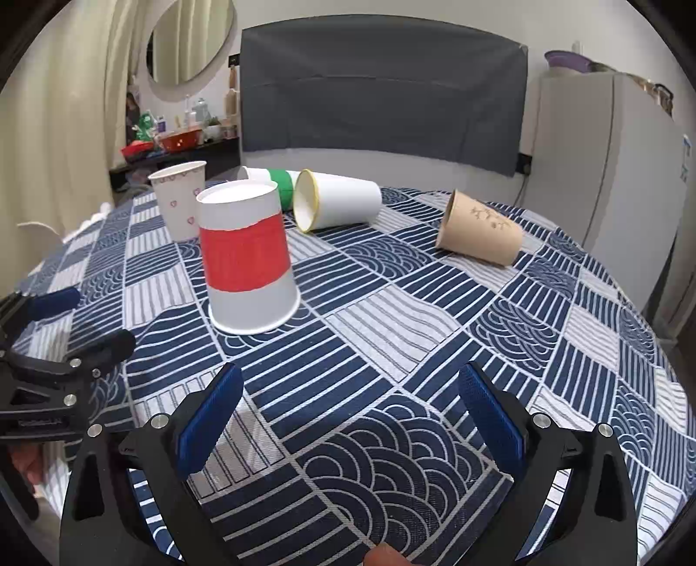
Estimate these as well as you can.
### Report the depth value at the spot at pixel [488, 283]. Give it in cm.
~23.6 cm

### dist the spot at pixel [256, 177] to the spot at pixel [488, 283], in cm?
~28.6 cm

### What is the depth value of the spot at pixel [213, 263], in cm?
~14.9 cm

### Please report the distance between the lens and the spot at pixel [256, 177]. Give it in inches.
~11.5 in

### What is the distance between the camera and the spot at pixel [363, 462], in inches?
~4.3 in

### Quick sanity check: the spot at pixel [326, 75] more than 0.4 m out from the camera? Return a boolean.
True

